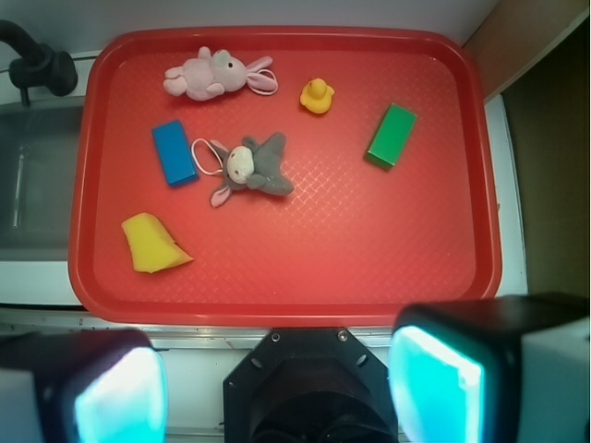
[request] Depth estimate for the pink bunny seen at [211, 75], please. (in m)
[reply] 0.352 m
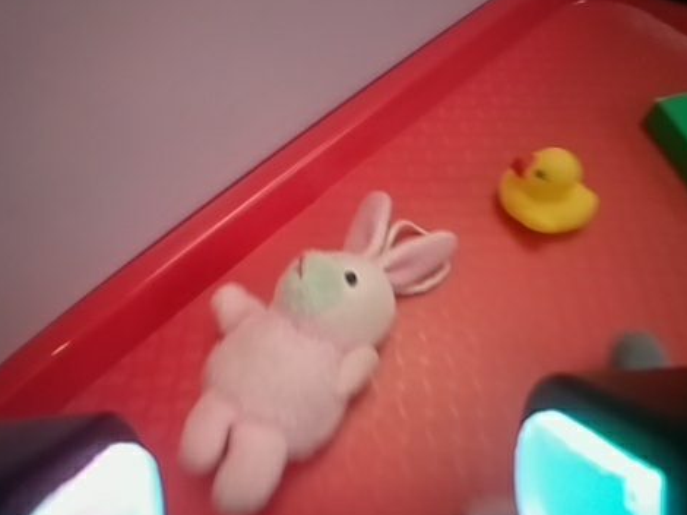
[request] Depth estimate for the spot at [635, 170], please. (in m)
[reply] 0.261 m
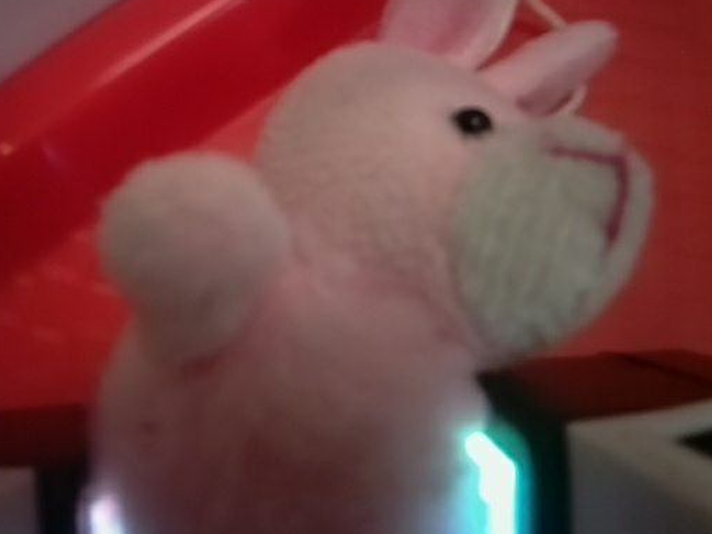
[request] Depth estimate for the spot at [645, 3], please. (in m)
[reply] 0.157 m
